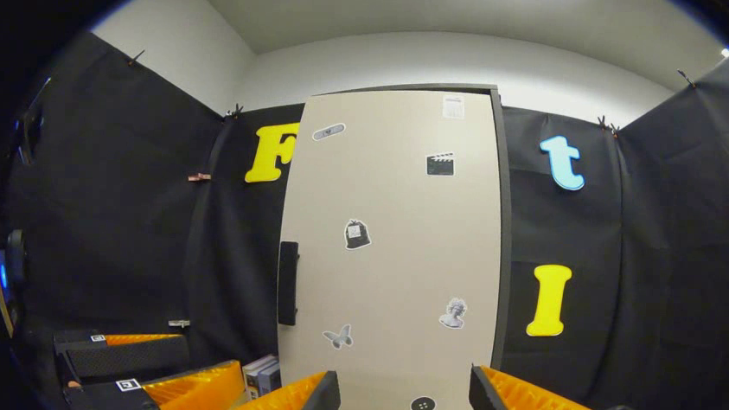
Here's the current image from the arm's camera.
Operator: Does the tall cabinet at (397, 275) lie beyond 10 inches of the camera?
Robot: Yes
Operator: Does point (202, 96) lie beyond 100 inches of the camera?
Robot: No
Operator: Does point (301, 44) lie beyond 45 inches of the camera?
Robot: Yes
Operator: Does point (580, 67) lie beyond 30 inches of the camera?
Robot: Yes
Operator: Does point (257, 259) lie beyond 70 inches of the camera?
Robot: No
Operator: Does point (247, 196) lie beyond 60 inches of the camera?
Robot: No
